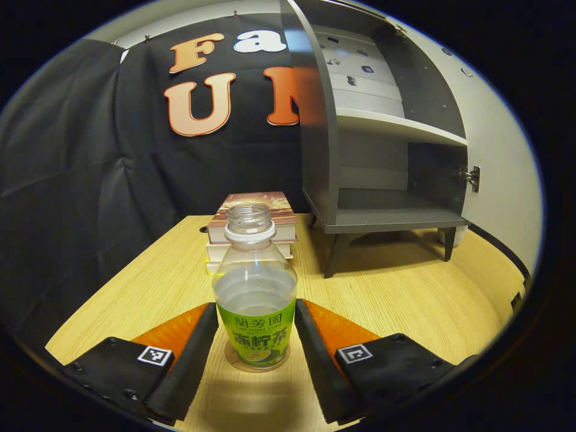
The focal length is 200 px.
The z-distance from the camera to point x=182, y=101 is 60.4 centimeters.
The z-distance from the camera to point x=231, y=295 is 11.6 centimeters.
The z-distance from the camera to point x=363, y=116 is 24.7 centimeters.
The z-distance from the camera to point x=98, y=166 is 48.4 centimeters.
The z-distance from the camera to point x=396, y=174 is 54.9 centimeters.
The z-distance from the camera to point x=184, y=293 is 31.8 centimeters.
